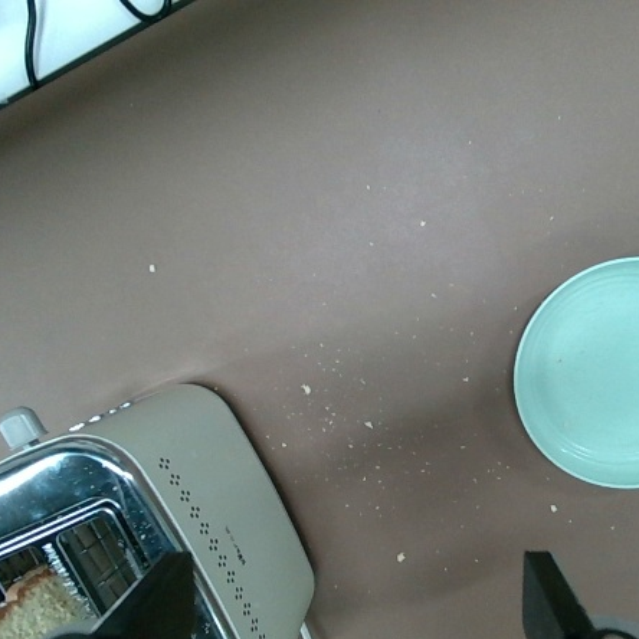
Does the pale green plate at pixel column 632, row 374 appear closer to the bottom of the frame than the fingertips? No
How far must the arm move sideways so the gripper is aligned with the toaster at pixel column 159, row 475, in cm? Left: 14.4 cm
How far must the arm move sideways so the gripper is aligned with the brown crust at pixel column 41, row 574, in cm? Left: 21.9 cm
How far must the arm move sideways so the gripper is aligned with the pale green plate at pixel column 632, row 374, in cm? Right: 21.5 cm
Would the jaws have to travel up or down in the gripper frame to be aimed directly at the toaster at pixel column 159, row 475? Down
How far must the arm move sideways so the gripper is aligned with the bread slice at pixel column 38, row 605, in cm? Left: 21.8 cm
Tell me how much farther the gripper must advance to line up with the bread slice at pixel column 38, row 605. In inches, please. 7.0 in
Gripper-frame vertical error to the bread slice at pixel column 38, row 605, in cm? Down: 11.6 cm
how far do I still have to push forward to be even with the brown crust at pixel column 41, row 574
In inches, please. 7.2 in
